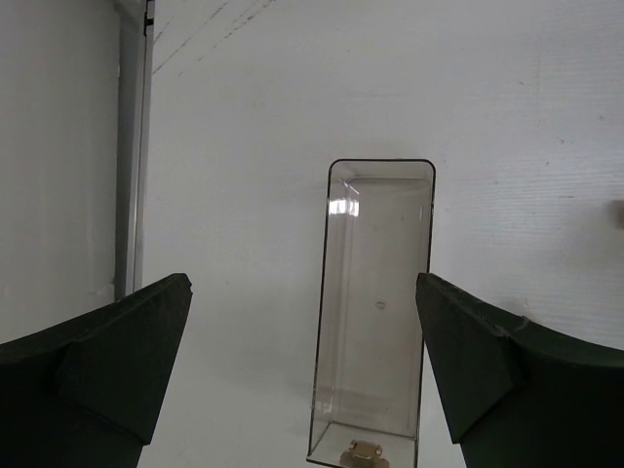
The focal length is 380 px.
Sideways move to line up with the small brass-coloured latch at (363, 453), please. 4.3 centimetres to the right or so.
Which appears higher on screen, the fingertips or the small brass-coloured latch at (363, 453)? The fingertips are higher in the 2D image.
